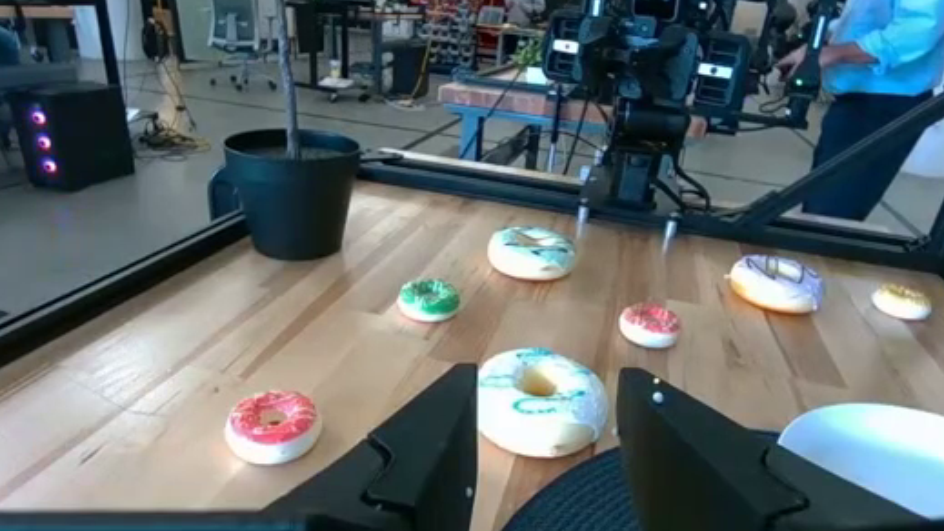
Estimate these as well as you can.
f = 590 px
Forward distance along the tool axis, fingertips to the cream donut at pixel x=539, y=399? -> The cream donut at pixel x=539, y=399: 0.203 metres.
